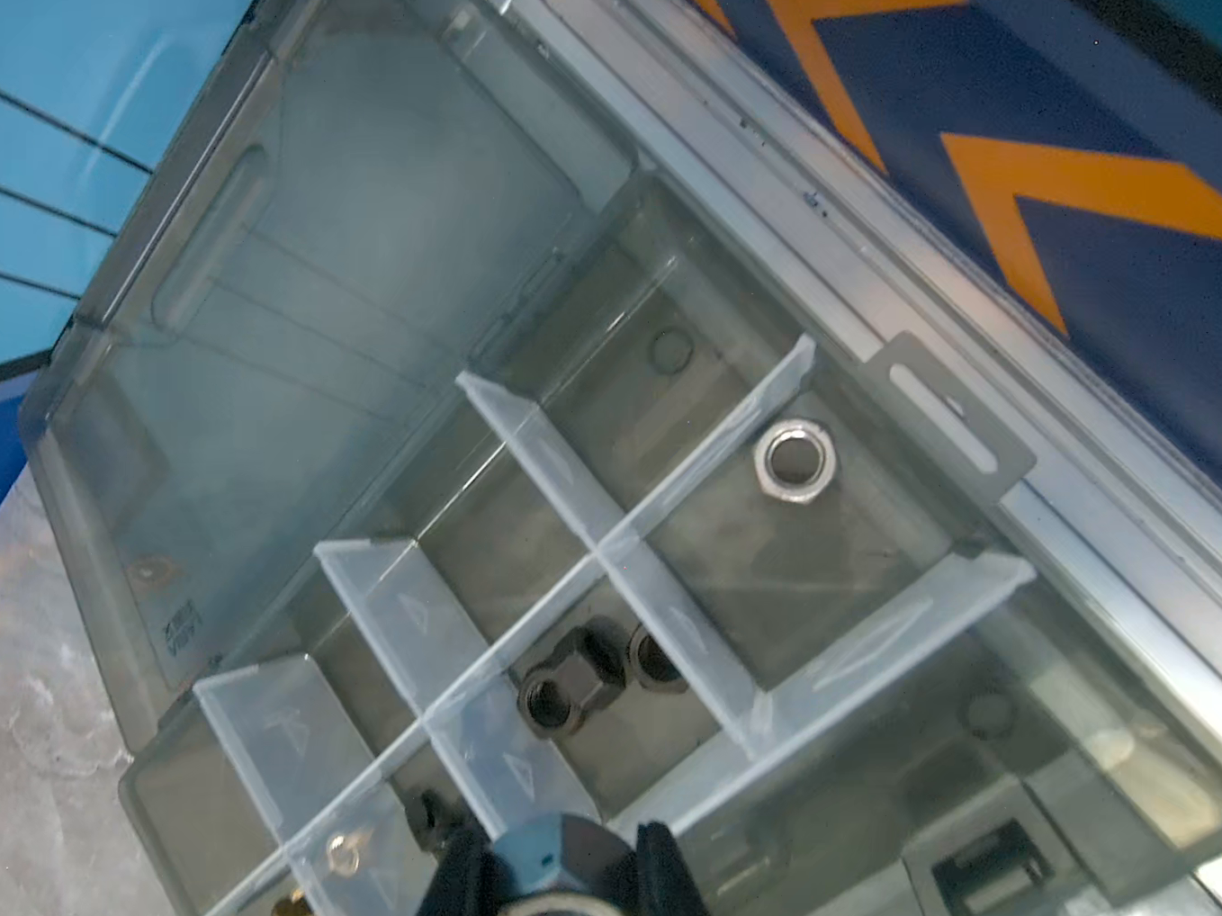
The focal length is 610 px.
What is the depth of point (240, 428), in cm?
28.0
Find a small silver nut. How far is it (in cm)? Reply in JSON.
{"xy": [793, 451], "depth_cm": 19.5}
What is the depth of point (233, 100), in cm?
26.8
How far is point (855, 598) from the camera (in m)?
0.191
